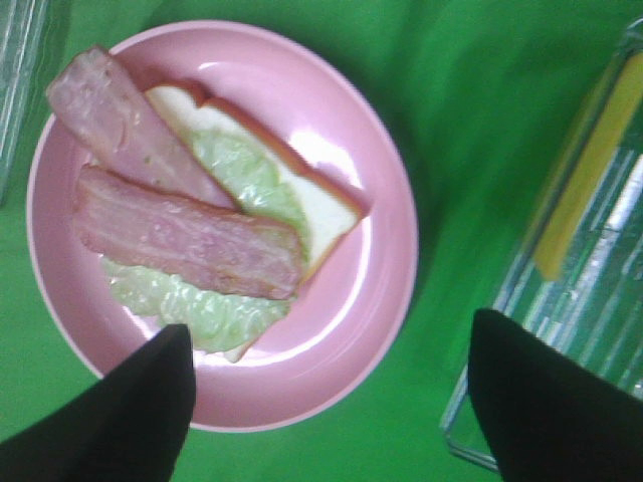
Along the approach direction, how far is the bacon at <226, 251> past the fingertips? 12.8 centimeters
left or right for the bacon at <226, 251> left
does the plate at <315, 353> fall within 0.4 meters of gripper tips yes
